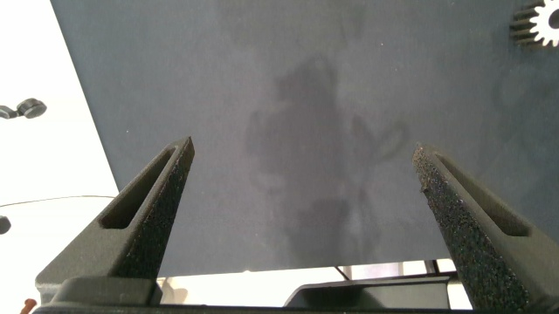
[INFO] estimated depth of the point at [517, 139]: 284 millimetres.
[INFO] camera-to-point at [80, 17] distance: 288 millimetres.
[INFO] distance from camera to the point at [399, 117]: 289 millimetres.
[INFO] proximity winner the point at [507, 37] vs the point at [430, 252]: The point at [507, 37].
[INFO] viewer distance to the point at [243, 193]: 333 millimetres.
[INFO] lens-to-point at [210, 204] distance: 342 millimetres.
